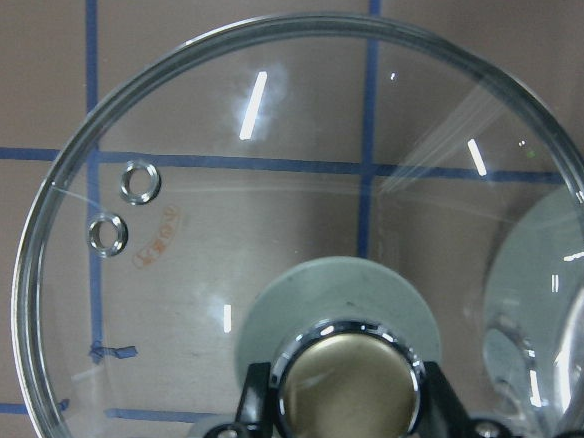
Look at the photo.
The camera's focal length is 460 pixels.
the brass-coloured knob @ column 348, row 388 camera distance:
13.9 cm
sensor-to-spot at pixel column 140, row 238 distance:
41.2 cm
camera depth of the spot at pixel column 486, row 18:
37.9 cm
